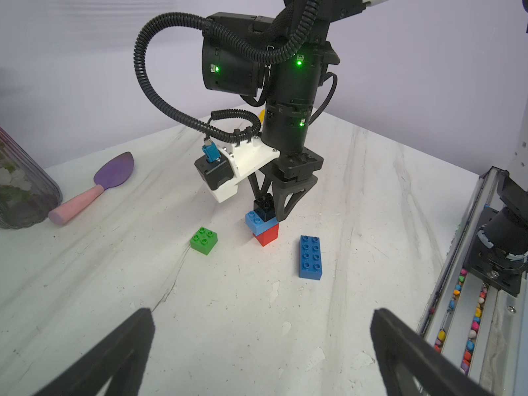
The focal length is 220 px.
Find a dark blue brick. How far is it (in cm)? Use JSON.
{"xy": [310, 257], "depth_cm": 35.6}
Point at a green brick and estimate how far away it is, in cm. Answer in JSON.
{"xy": [204, 240], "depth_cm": 36.6}
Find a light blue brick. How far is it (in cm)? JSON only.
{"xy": [256, 221], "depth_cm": 34.7}
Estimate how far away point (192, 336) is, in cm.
28.1
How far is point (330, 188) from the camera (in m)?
0.51
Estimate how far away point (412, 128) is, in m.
0.70
